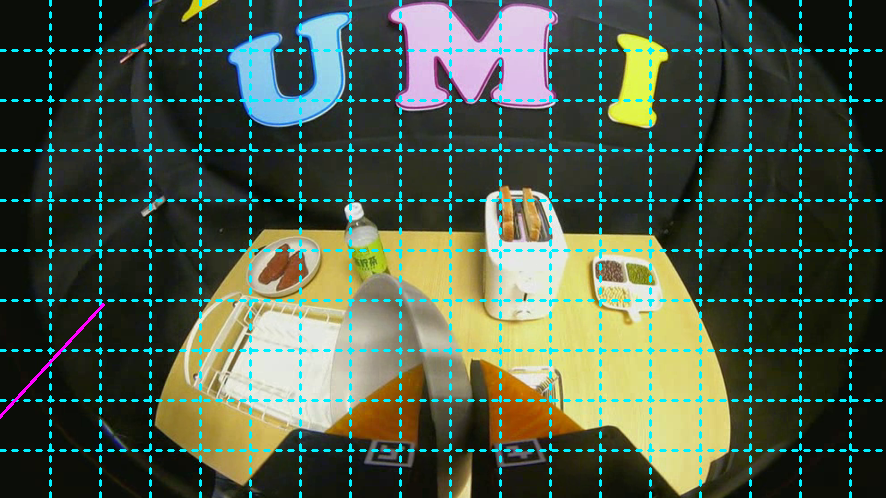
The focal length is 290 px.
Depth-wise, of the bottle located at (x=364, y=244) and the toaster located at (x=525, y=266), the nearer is the toaster.
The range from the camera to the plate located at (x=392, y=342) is 0.220 meters.
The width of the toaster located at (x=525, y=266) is 0.119 meters.
